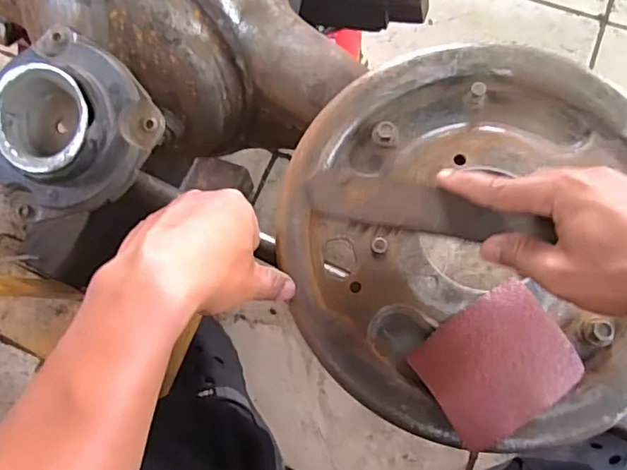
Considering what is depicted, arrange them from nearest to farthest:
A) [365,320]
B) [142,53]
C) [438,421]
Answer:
[438,421] < [365,320] < [142,53]

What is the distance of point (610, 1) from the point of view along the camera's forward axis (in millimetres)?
848

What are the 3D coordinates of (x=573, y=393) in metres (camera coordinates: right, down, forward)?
(0.173, 0.105, 0.362)

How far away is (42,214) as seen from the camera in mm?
427

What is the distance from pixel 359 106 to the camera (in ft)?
1.40

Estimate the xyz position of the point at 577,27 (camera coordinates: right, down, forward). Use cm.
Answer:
(40.9, -32.1, 84.2)

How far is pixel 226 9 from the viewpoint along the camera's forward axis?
42.9cm

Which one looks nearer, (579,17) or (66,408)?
(66,408)

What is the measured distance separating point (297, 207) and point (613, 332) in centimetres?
23.6

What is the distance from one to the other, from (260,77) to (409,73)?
0.12 meters

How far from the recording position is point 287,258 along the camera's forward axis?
400 mm

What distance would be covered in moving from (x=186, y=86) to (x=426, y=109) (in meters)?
0.20

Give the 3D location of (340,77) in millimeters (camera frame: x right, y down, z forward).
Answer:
(23, -132, 457)

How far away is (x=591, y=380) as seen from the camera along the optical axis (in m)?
0.36

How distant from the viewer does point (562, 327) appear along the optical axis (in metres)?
0.38

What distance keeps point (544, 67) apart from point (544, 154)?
0.221 ft

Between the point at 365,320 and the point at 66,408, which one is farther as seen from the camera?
the point at 365,320

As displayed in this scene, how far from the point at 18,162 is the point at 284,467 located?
464 mm

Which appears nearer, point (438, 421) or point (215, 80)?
point (438, 421)

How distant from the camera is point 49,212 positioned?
0.43m

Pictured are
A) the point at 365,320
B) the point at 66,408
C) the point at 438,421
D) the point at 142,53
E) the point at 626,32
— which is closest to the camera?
the point at 66,408

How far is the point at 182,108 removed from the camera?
477 millimetres

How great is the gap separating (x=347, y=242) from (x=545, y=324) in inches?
5.92
